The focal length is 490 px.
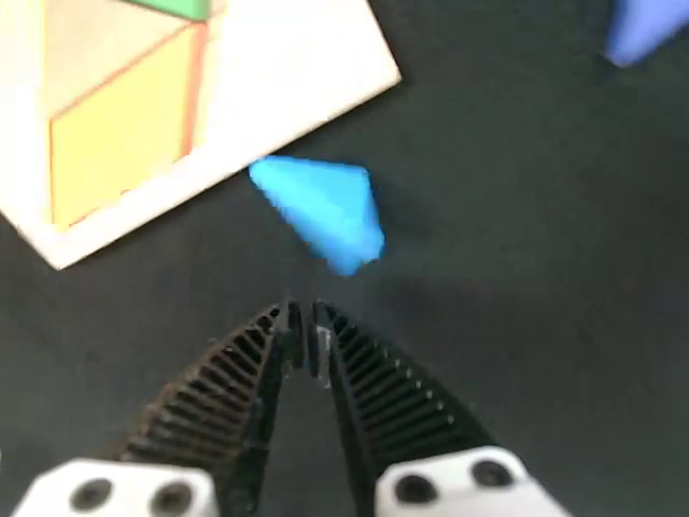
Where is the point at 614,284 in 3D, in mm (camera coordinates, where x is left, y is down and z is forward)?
(-92, 11, 163)

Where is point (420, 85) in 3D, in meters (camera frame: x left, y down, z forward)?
(-0.022, -0.045, 0.133)

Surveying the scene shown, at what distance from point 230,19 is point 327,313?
0.260 ft

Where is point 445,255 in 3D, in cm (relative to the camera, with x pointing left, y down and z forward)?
(-3.5, 0.2, 15.9)

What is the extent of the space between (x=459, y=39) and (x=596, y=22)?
0.035m

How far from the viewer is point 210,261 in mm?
161

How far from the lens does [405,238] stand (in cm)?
15.6

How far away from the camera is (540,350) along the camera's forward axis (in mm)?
177

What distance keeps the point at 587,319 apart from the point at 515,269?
1.35 inches

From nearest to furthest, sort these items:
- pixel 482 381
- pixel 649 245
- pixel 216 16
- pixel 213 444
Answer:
1. pixel 213 444
2. pixel 216 16
3. pixel 649 245
4. pixel 482 381

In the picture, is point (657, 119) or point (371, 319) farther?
point (371, 319)

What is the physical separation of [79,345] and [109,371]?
0.015 metres

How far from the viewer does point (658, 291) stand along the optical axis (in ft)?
0.539

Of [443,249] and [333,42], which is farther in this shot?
[443,249]

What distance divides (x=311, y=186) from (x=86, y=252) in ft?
0.254

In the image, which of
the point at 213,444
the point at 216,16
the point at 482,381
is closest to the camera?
the point at 213,444

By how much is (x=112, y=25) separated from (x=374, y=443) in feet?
0.376

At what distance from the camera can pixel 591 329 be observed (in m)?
0.172

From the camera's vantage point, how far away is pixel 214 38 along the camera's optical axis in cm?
12.7

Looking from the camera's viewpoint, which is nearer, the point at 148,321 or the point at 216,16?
the point at 216,16

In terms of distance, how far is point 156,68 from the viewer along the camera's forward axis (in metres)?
0.126

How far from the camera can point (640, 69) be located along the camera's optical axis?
130 mm

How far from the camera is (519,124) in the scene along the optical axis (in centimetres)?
13.8
